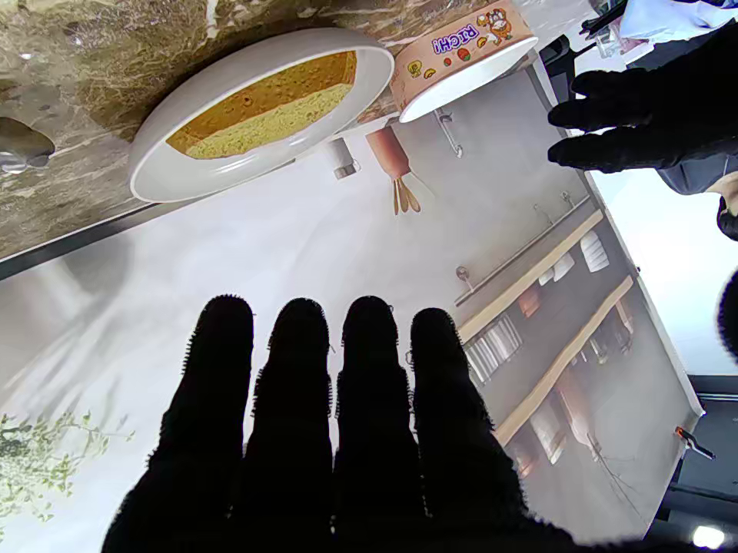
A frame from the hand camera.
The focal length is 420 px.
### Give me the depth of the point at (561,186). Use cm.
~113.2 cm

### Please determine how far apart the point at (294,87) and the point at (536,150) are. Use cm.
~94.3 cm

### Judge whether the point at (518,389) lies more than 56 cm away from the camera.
Yes

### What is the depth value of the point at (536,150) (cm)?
~111.0 cm

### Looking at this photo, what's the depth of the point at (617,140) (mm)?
~248 mm

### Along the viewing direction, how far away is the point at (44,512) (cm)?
~49.6 cm

